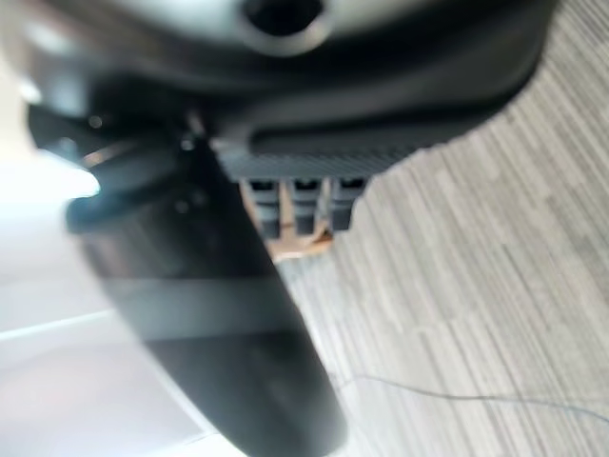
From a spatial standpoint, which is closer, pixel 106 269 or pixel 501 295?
pixel 106 269

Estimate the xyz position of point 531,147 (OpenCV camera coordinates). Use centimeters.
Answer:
(46.3, -18.5, 57.8)

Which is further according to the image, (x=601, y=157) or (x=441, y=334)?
(x=441, y=334)

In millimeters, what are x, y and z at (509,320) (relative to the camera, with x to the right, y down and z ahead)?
(487, 193, 674)

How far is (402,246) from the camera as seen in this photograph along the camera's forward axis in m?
0.949

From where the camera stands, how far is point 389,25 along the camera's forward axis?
0.051m

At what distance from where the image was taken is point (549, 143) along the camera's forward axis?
54.9 centimetres

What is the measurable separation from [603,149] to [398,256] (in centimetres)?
57.7

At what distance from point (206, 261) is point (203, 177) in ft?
0.063

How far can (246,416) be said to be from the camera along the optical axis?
0.246 ft

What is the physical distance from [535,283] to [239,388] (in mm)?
745

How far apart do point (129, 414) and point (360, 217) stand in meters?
1.953

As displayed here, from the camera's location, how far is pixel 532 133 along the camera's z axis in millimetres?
572

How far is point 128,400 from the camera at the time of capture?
1.868 m

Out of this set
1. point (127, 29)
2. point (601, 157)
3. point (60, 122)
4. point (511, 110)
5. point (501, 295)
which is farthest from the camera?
point (501, 295)

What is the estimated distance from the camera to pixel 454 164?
2.415 feet

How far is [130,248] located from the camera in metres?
0.061

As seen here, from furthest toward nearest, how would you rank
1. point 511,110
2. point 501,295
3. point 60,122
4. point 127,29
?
point 501,295 > point 511,110 > point 60,122 > point 127,29

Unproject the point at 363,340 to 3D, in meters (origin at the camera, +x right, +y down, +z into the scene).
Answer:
(0.270, 0.452, 1.267)

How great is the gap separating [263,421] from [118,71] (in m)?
0.087

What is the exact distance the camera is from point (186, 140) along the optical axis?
2.62 inches

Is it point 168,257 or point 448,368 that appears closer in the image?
point 168,257

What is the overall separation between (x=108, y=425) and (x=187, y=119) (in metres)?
2.431
